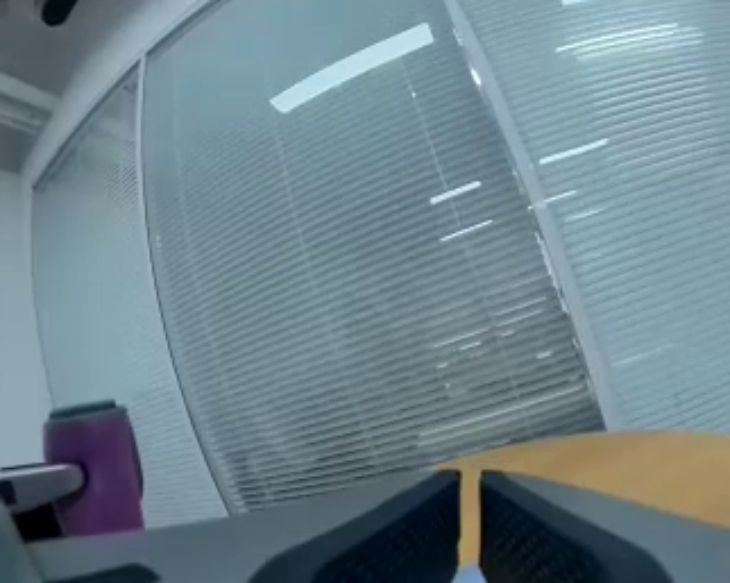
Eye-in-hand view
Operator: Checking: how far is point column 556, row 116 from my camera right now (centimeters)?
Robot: 61.4 cm
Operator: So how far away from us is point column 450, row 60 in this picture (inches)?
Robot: 28.5 in
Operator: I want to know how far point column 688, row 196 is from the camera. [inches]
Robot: 19.4 in
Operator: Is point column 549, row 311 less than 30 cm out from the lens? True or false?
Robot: false
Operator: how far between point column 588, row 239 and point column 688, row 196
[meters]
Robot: 0.253 m
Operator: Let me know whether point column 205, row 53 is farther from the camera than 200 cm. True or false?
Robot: false
